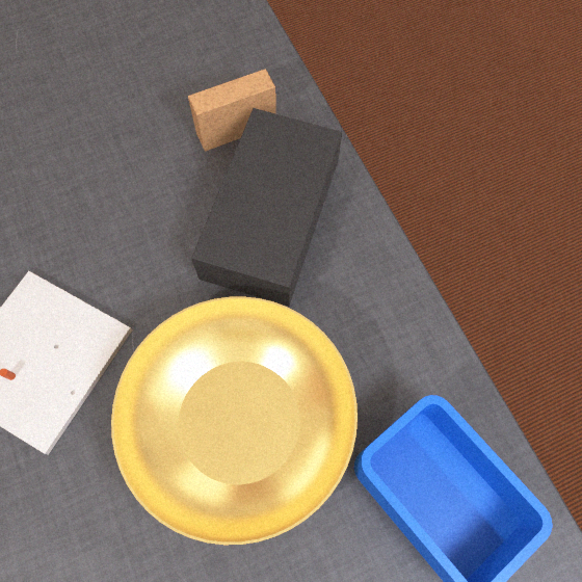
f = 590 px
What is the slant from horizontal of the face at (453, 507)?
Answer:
0°
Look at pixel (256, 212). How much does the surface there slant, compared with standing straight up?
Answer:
90°
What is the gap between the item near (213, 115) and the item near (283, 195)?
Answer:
0.7 cm
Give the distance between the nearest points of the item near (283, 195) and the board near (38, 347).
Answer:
8.0 cm
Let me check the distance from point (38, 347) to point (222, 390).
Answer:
17.7 cm
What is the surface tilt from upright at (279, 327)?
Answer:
43°
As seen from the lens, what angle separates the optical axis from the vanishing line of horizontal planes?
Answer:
69°
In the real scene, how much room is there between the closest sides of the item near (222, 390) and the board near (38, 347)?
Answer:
4.5 cm
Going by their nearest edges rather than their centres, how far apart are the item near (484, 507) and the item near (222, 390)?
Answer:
0.8 cm
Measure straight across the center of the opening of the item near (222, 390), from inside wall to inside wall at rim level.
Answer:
19.9 cm
